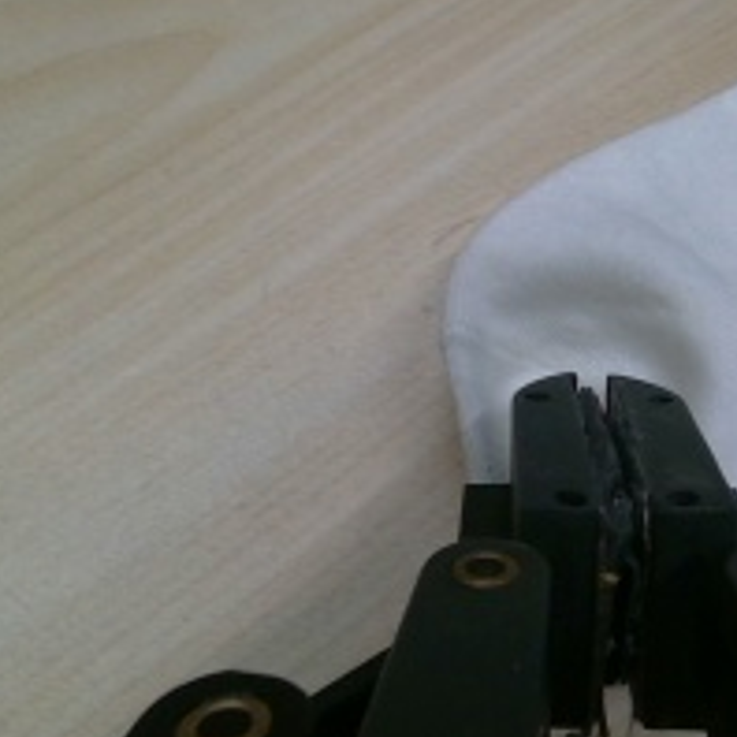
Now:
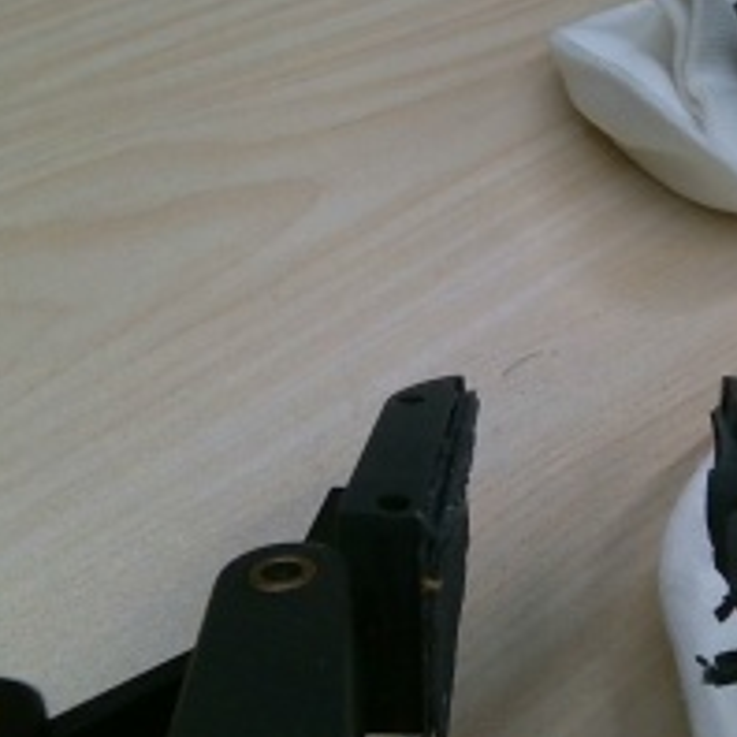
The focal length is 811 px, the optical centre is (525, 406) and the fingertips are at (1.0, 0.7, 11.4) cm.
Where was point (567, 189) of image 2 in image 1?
[511, 23]
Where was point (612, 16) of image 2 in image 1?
out of view
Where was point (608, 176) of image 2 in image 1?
[561, 5]
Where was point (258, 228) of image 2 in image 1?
[145, 93]
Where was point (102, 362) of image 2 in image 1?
out of view
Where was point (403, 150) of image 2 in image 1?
out of view
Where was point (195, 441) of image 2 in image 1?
[79, 340]
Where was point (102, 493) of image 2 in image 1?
out of view
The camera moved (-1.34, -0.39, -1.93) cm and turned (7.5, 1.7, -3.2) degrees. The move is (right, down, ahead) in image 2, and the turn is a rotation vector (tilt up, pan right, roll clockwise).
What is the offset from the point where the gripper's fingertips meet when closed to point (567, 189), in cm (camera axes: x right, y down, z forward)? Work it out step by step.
In image 1: (511, 23)
Lens distortion: small
Without the rotation = (511, 23) rotated by (-7.5, -1.7, 3.2) degrees = (506, 145)
Parallax in x = 506 − 567 = -61 px
Pixels from centre = 506 − 525 = -19 px
Depth = (focal length × move right − pixels from centre × move ahead) / parallax = (811 × (-1.34) − (-19) × (-1.93)) / (-61) = (-1086.74 − 36.67) / (-61) = -1123.41 / (-61) = 18.4 cm
Right of the camera = (x − centre x) × depth / focal length = (567 − 525) × 18.4 / 811 = 1.0 cm
Down from the camera = (y − centre y) × depth / focal length = (189 − 406) × 18.4 / 811 = -4.9 cm
From the fingertips = (right, down, depth) − fingertips = (1.0, -4.9, 18.4) − (1.0, 0.7, 11.4) = (0.0, -5.6, 7.0) cm
Between the fingers? no
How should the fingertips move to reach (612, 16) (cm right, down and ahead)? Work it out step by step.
In image 1: out of view, so can't triangulate
Depth by eye ≈ 19.3 cm
Right of the camera = (x − centre x) × depth / focal length = (612 − 525) × 19.3 / 811 = 2.1 cm
Down from the camera = (y − centre y) × depth / focal length = (16 − 406) × 19.3 / 811 = -9.3 cm
From the fingertips = (right, down, depth) − fingertips = (2.1, -9.3, 19.3) − (1.0, 0.7, 11.4) = (1.1, -10.0, 7.9) cm
Between the fingers? no
